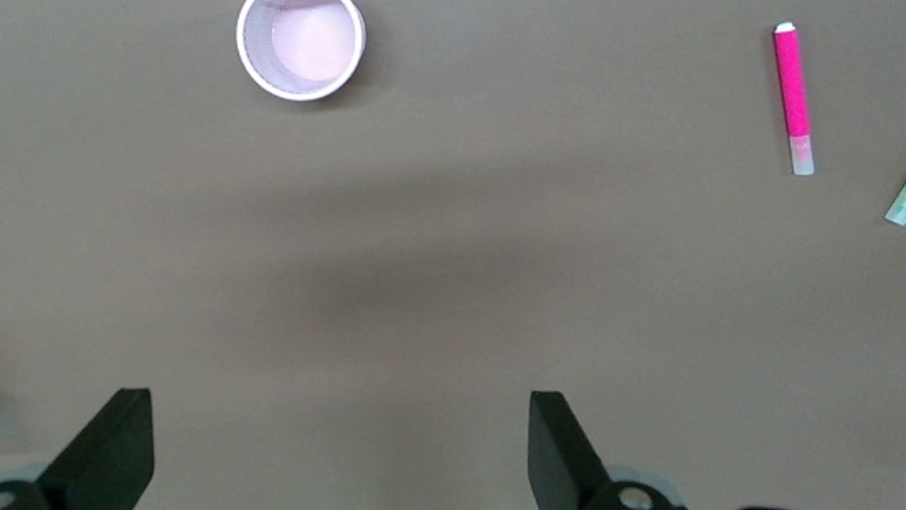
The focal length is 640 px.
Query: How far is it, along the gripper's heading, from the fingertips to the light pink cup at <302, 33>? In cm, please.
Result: Roughly 39.2 cm ahead of the tips.
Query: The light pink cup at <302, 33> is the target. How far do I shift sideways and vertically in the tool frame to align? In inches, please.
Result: It's 2.3 in left and 5.5 in up in the gripper's frame.
